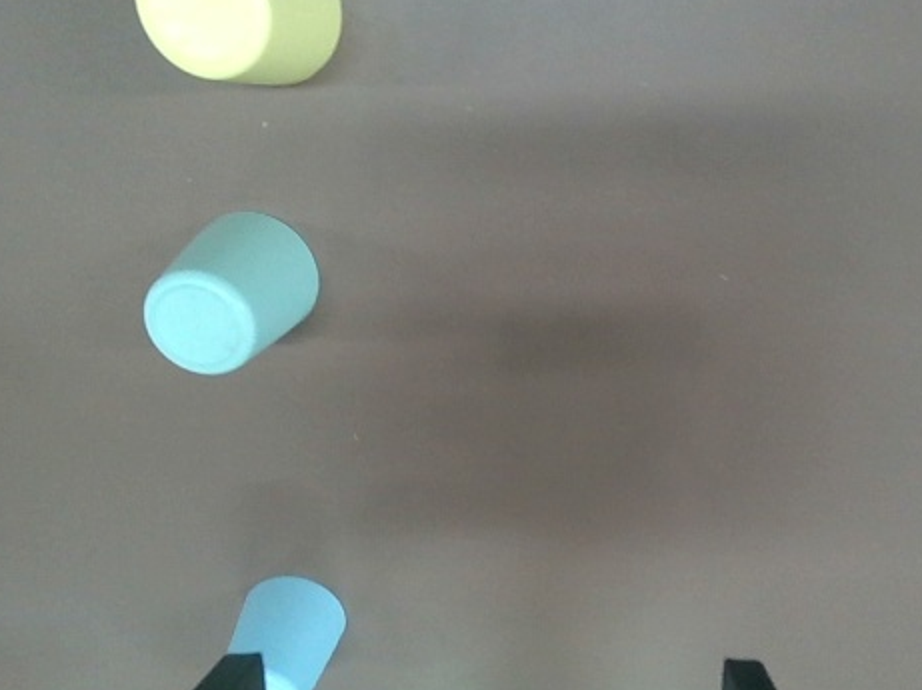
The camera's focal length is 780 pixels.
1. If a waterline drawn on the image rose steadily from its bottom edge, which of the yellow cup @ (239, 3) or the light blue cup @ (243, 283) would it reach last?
The yellow cup.
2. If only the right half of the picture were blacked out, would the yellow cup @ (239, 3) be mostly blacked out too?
No.
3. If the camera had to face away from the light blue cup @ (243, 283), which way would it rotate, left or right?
Right.
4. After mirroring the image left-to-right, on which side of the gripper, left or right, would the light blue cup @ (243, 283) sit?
Right.
